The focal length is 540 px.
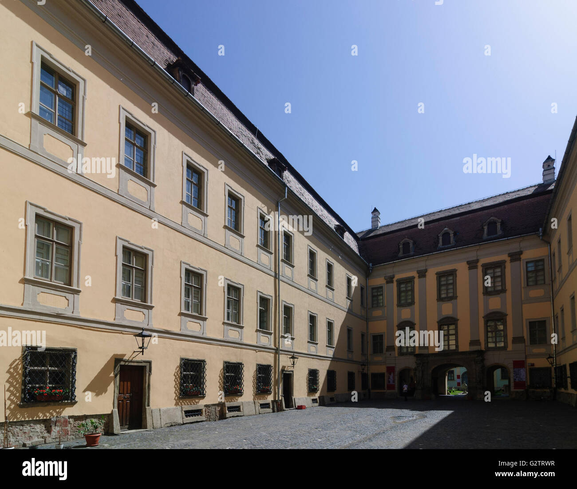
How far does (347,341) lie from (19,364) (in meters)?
24.1

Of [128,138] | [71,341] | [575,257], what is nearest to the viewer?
[71,341]

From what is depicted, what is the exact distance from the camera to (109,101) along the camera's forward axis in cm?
1427

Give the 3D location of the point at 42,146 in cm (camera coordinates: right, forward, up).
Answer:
(-547, 1195, 218)

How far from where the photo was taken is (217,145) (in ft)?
63.5

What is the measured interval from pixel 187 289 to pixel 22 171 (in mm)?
6836

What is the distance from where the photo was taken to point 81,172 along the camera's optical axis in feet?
42.8

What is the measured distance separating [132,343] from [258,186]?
1003 cm

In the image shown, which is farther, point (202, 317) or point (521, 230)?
point (521, 230)

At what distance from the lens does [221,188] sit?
63.7 feet

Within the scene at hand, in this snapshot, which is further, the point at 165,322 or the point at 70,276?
the point at 165,322

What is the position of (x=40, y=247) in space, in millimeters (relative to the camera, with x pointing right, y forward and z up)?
(-5410, 11727, -63)

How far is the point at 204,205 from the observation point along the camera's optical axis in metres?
18.2

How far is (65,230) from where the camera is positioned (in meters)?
12.5

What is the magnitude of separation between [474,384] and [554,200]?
38.2 ft

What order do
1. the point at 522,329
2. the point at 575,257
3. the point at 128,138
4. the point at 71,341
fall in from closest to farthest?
1. the point at 71,341
2. the point at 128,138
3. the point at 575,257
4. the point at 522,329

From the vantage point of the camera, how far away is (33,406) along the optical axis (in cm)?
1094

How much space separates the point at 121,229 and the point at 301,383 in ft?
45.0

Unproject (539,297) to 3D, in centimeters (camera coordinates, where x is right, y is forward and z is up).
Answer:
(1390, 2981, -297)

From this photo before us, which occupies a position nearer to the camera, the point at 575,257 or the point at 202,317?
the point at 202,317

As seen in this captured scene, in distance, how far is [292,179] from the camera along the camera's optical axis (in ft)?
87.9

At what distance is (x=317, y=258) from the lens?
94.6ft
